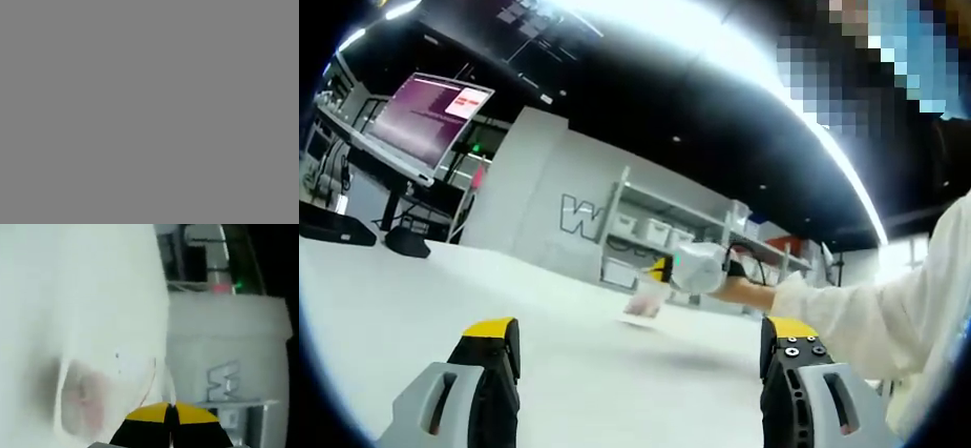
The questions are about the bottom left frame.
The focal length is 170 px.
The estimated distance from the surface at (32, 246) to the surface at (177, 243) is 2.22 meters.
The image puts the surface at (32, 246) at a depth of 0.11 meters.
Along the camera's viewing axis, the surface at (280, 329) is 2.31 meters out.
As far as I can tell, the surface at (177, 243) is 1.97 meters from the camera.
